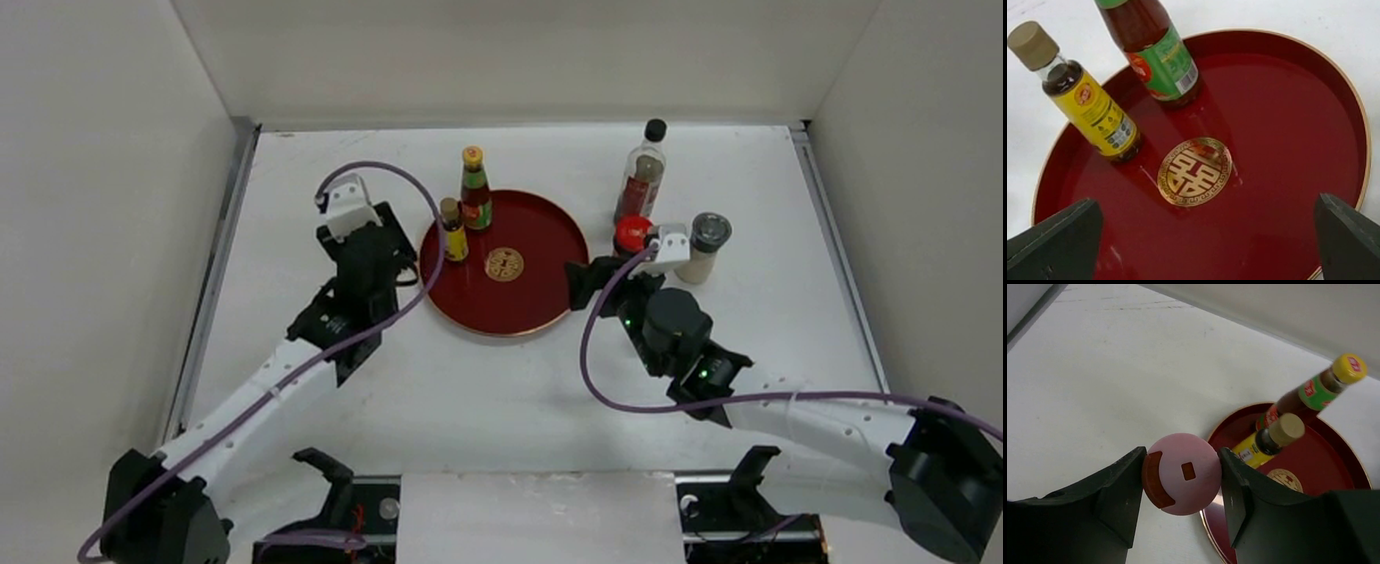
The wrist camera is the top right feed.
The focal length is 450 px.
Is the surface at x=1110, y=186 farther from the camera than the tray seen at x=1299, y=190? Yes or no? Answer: Yes.
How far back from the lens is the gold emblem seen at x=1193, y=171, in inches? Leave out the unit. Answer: 15.6
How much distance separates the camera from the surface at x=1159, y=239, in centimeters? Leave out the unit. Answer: 37.0
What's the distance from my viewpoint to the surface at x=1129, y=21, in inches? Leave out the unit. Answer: 14.4
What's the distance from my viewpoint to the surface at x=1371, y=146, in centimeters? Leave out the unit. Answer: 31.9
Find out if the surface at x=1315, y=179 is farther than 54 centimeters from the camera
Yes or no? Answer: No.
